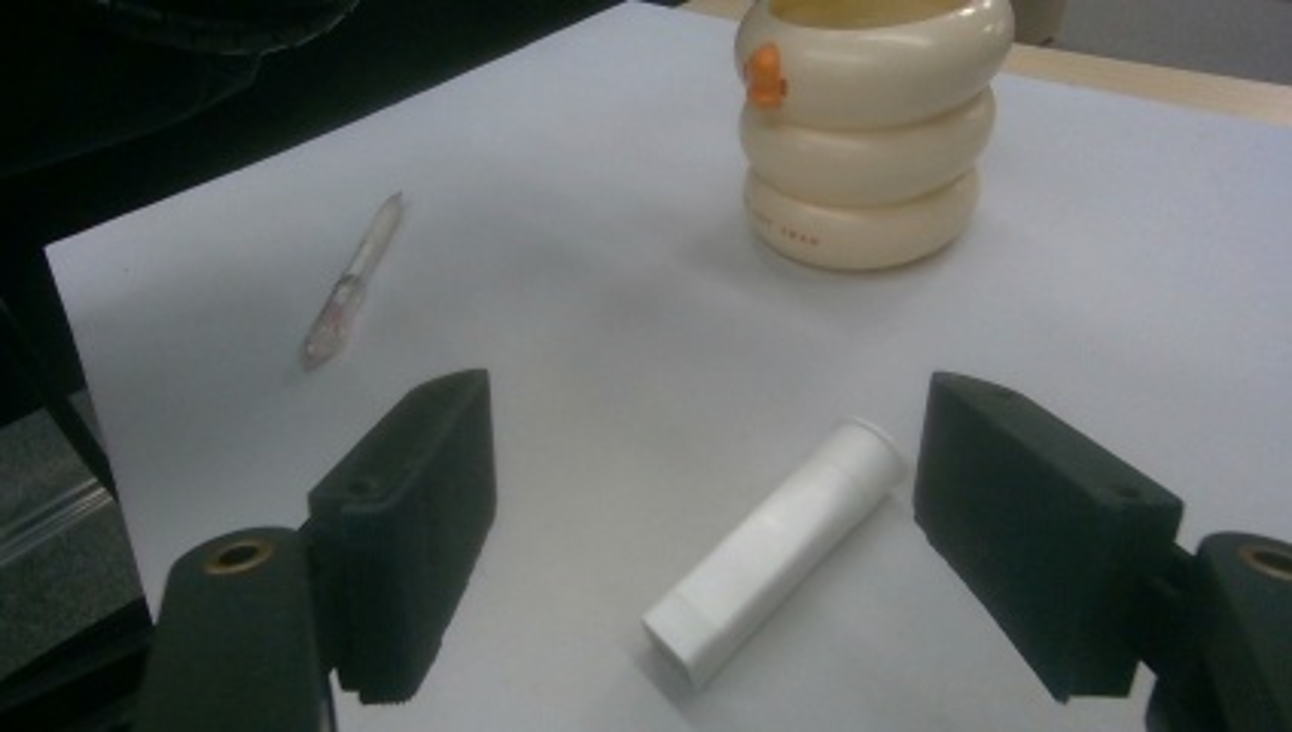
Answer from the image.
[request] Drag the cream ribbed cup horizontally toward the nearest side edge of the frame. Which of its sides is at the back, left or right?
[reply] left
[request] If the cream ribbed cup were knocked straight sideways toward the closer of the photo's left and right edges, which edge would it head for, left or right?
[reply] right
